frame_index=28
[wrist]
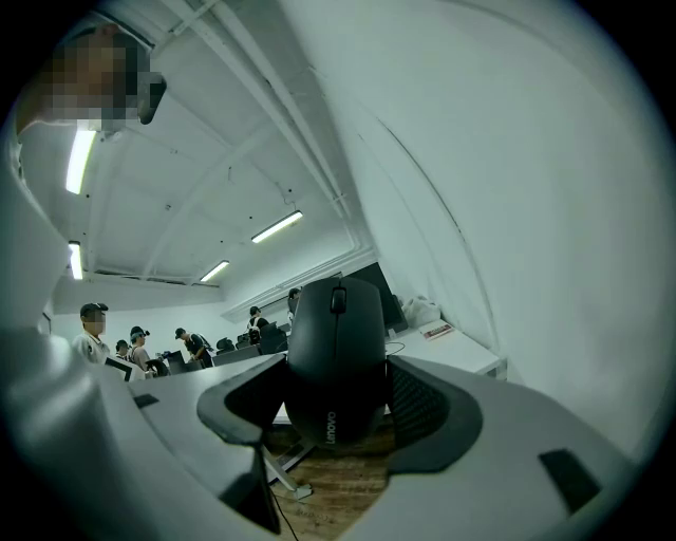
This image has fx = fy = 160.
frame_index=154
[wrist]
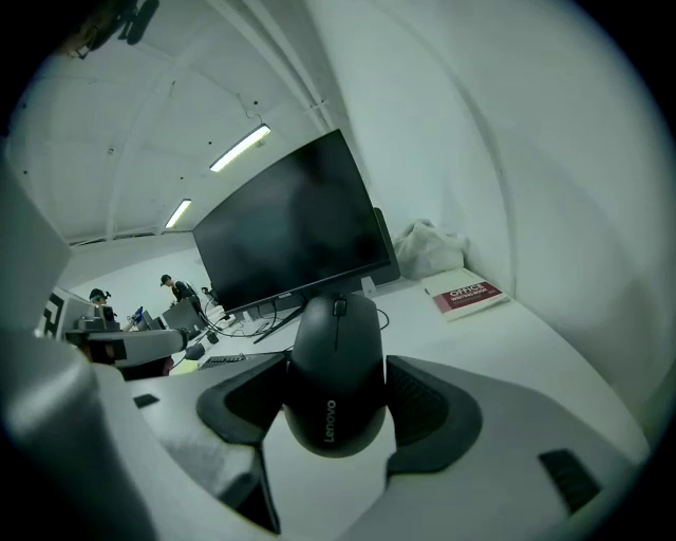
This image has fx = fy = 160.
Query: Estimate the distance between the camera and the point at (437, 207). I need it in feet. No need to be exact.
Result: 2
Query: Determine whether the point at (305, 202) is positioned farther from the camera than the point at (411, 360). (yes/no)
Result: yes
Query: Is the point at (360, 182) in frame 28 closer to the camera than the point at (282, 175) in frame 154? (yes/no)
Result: no
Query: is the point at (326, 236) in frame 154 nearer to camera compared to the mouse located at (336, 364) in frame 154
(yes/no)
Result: no
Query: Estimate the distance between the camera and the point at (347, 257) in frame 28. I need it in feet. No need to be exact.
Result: 12
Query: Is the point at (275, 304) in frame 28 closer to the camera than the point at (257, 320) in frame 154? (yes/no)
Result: no
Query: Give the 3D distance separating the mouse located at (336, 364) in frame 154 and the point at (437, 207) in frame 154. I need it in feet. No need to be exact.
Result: 2
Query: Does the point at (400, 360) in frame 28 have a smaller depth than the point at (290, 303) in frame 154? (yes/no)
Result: yes
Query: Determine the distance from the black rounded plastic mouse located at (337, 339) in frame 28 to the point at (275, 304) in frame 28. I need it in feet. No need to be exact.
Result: 15
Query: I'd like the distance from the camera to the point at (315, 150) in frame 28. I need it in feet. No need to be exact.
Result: 6
